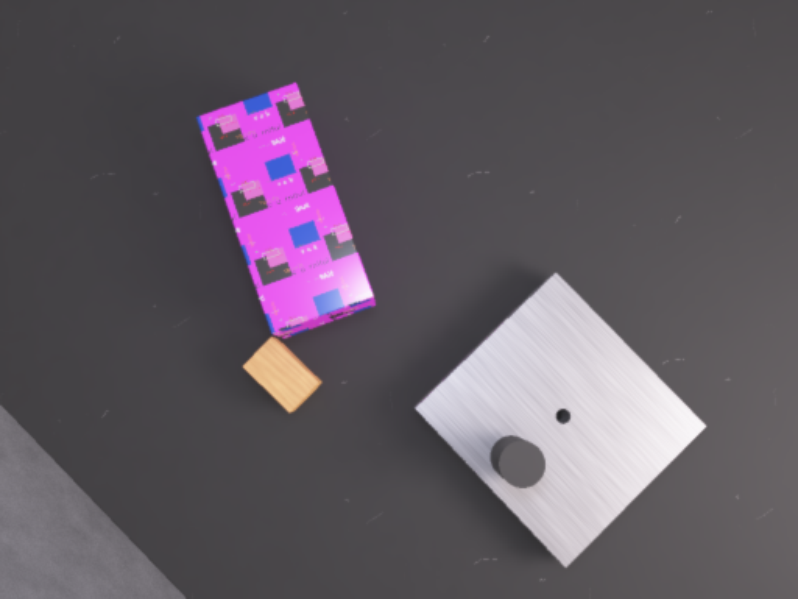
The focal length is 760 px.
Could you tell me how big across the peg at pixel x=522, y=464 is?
approximately 38 mm
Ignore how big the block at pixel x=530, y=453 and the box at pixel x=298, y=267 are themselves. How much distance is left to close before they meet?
approximately 92 mm
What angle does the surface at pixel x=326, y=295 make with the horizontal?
approximately 0°
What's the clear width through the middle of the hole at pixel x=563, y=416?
approximately 14 mm
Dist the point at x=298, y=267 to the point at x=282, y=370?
approximately 97 mm
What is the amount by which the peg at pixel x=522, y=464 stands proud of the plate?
approximately 54 mm
